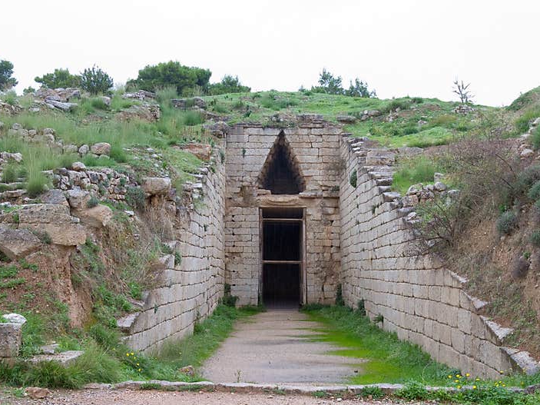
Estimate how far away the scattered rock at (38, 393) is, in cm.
619.5
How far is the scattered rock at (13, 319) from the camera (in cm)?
689.8
